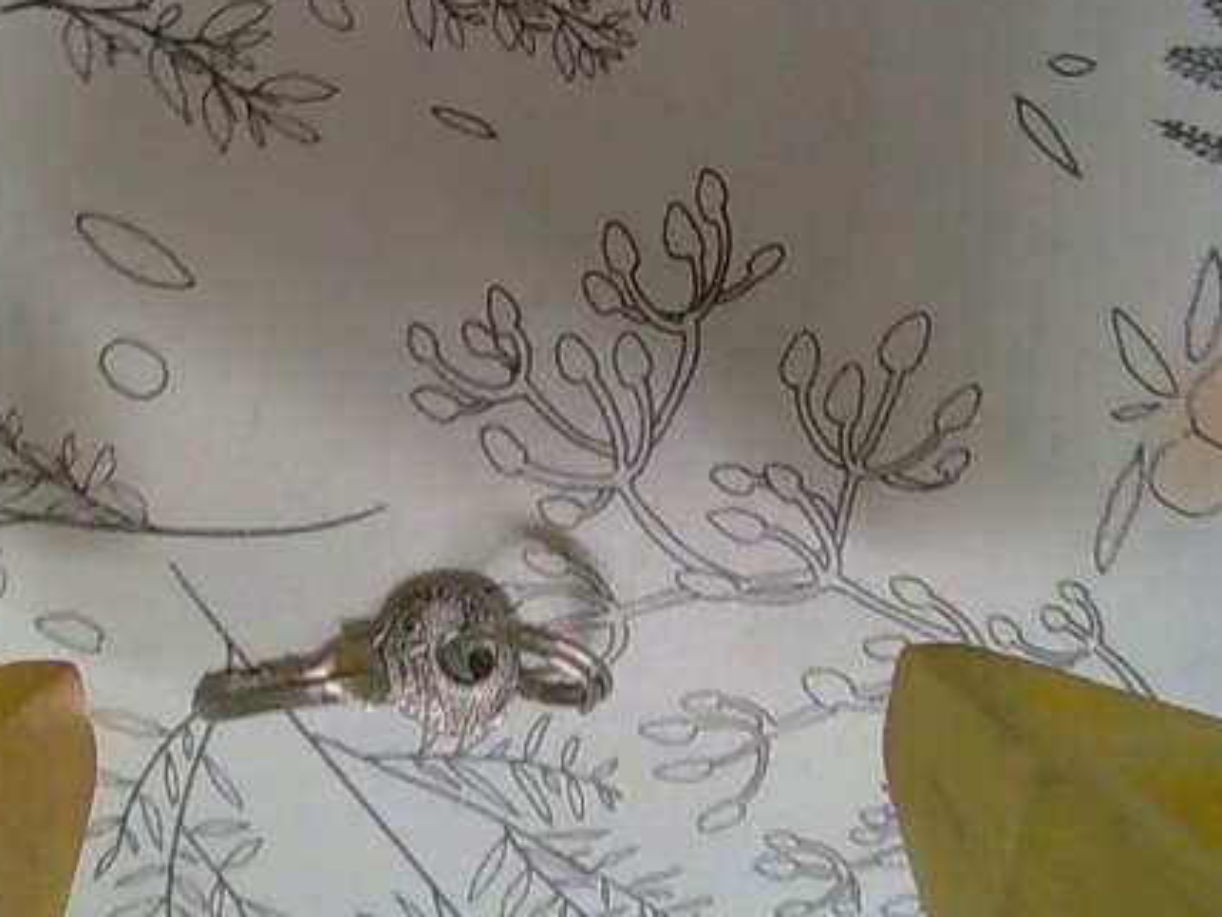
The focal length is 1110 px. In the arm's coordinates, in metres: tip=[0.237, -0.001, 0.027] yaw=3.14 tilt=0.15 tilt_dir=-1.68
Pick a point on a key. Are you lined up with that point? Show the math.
Key: pixel (388, 659)
Spot straight below the gripper: (485, 599)
Offset right in the image ~ -0.010 m
Offset up in the image ~ -0.007 m
Image right, in the arm's axes = (cos(yaw), sin(yaw)) = (cos(3.14), sin(3.14)) = (-1.000, 0.002)
Image up, in the arm's axes = (-sin(yaw), cos(yaw)) = (-0.002, -1.000)
Move = offset right * image right + offset up * image up = -0.010 * (-1.000, 0.002) + (-0.007) * (-0.002, -1.000) = (0.010, 0.007) m
Goal = tip + move = (0.237, -0.001) + (0.010, 0.007) = (0.247, 0.006) m
Distance to move = sqrt(0.010**2 + 0.007**2) = 0.012 m
Lined up (within 0.02 m)? 0.012 < 0.02, so yes
